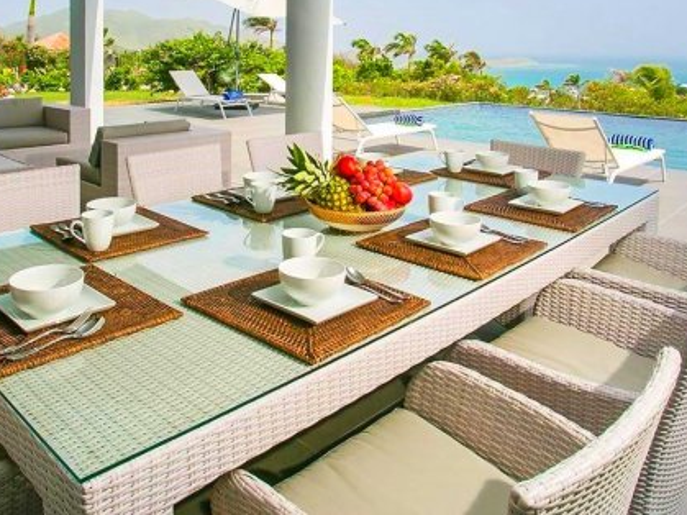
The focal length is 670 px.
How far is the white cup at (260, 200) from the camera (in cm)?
209.8
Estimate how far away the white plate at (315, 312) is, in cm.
136.4
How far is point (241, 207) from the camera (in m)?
2.184
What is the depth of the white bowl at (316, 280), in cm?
132.9
